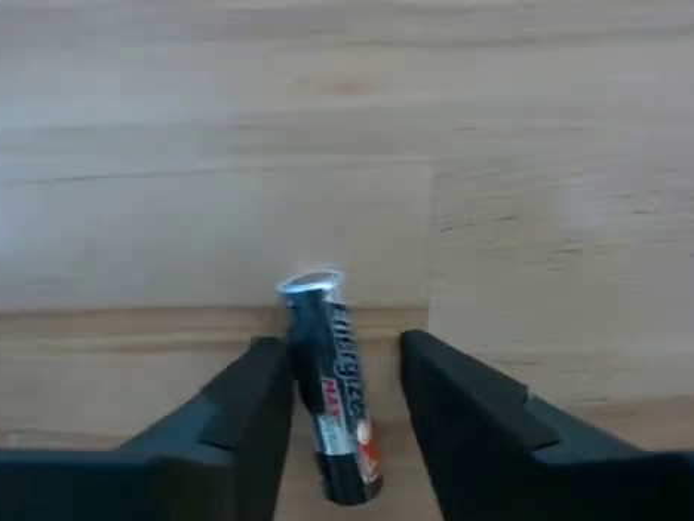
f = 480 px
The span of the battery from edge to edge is one centimetre.
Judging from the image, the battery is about four centimetres long.
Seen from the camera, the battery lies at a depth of nine centimetres.
